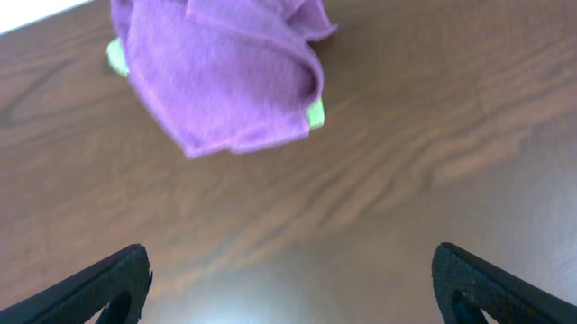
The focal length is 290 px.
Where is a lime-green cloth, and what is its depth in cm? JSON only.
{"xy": [315, 120], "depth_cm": 30.1}
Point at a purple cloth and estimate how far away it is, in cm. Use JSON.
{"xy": [223, 62], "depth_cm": 25.1}
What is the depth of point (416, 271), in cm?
28.4
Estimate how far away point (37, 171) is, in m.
0.317
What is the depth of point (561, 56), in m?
0.310
